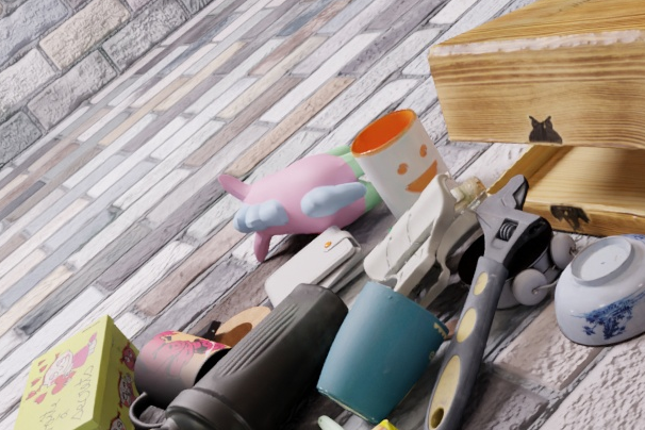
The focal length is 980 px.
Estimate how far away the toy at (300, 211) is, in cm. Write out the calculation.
Endpoints: (233, 226), (363, 172)
Real size ≈ 16.8 cm
Apparent size = √((363 − 233)² + (226 − 172)²) = 141 px
Depth = focal length × real size ÷ apparent size = 980 × 16.8 ÷ 141 = 116.8 cm
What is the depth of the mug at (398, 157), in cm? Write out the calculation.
Endpoints: (370, 122), (418, 198)
Real size ≈ 10.0 cm
Apparent size = √((418 − 370)² + (198 − 122)²) = 90 px
Depth = focal length × real size ÷ apparent size = 980 × 10.0 ÷ 90 = 108.9 cm
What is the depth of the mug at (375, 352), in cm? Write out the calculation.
Endpoints: (412, 300), (344, 408)
Real size ≈ 11.2 cm
Apparent size = √((412 − 344)² + (408 − 300)²) = 128 px
Depth = focal length × real size ÷ apparent size = 980 × 11.2 ÷ 128 = 85.8 cm
